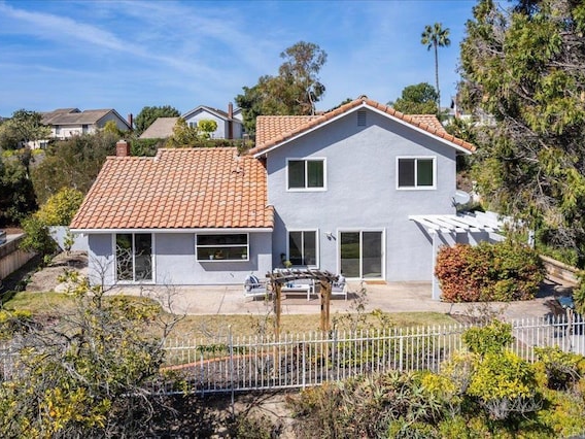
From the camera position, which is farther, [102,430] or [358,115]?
[358,115]

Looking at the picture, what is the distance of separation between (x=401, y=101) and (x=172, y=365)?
61.2 m

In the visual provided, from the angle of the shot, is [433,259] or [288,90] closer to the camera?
[433,259]

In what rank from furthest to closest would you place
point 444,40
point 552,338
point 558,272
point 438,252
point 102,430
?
1. point 444,40
2. point 558,272
3. point 438,252
4. point 552,338
5. point 102,430

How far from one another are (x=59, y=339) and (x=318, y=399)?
5.59 metres

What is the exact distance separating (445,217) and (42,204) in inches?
1190

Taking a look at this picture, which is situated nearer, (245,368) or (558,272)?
(245,368)

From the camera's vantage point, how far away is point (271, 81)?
61.5 meters

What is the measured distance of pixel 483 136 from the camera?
16.5 m

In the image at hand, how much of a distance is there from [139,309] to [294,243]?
14004mm

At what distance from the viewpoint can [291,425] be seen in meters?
12.1

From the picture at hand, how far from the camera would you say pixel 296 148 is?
24413 millimetres

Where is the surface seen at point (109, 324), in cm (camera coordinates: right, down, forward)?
(-345, 197, 1030)

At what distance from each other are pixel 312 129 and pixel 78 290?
606 inches

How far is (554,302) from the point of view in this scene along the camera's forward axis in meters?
20.2

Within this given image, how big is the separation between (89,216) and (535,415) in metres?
18.1

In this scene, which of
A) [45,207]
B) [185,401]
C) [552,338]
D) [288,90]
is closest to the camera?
[185,401]

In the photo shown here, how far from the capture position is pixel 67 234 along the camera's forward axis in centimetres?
2931

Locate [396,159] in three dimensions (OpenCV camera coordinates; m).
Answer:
(4.63, -2.70, 24.67)

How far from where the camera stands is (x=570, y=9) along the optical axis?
47.5 feet

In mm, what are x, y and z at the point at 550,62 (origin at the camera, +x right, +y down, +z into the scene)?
(6902, -4204, 14828)

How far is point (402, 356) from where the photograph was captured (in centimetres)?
1358

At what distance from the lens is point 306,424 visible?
39.2 ft
